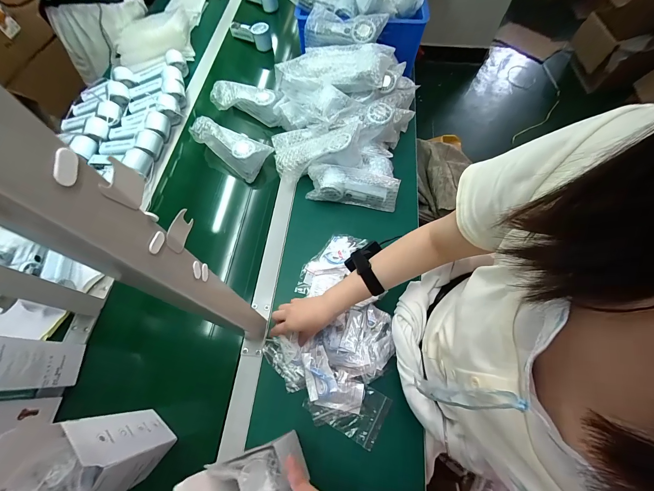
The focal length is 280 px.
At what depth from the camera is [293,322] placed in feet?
1.55

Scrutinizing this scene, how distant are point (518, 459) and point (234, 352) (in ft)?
2.33

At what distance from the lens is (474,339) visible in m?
0.26

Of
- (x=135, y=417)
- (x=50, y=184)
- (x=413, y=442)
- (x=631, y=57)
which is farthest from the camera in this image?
(x=631, y=57)

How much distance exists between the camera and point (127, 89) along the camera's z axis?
79.0cm

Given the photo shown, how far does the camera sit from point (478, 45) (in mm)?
1792

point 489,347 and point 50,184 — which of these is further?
point 489,347

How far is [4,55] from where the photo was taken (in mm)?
1170

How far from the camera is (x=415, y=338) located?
18.10 inches

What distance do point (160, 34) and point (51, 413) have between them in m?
0.97

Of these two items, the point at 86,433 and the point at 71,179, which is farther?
the point at 86,433

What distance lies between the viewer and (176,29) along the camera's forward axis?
81.4cm

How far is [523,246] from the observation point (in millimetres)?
190

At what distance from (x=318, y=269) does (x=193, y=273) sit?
0.34 m

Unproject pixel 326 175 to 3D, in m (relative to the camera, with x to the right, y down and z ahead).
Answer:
(-0.002, -0.156, 0.620)

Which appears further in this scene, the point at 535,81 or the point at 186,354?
the point at 535,81

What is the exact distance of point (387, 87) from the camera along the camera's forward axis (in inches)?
26.01

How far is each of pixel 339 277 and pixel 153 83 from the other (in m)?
0.78

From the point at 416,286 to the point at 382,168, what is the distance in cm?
28.4

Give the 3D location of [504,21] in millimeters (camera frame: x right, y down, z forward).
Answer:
(1122, -1414, 1764)

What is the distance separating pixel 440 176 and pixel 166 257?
38.73 inches

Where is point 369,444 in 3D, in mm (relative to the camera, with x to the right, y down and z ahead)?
(70, 333, 465)

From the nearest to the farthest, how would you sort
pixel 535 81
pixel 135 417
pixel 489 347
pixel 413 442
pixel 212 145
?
pixel 489 347
pixel 135 417
pixel 413 442
pixel 212 145
pixel 535 81
